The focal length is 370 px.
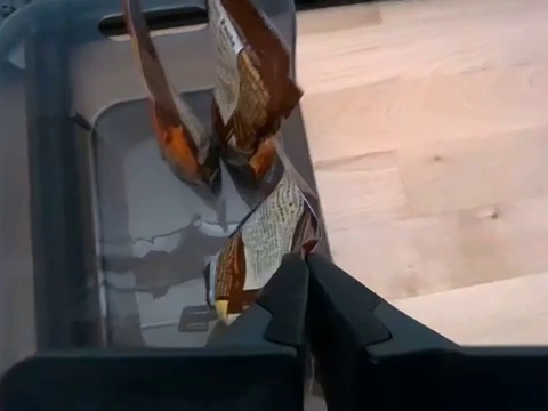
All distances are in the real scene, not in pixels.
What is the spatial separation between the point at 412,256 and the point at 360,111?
0.327 feet

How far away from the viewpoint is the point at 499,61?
0.855ft

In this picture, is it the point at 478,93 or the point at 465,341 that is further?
the point at 478,93

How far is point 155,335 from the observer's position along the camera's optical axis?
0.21 metres

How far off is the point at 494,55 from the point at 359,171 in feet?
0.43

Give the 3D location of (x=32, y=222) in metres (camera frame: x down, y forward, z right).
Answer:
(0.009, 0.205, -0.137)

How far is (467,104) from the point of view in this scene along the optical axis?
0.829 feet

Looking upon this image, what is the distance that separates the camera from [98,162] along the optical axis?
0.762 feet

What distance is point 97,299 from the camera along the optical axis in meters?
0.21

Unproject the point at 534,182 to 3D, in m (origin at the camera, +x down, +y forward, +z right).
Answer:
(-0.015, 0.244, 0.170)

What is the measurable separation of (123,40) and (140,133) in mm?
67

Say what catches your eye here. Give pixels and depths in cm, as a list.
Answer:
- matt dark plastic bin [47, 206]: 20.9 cm

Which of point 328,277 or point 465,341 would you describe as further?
point 465,341

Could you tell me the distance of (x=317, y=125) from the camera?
0.24 metres

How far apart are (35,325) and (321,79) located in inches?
8.91

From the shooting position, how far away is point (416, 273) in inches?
8.95

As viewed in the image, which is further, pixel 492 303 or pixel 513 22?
pixel 513 22

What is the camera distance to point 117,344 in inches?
8.24
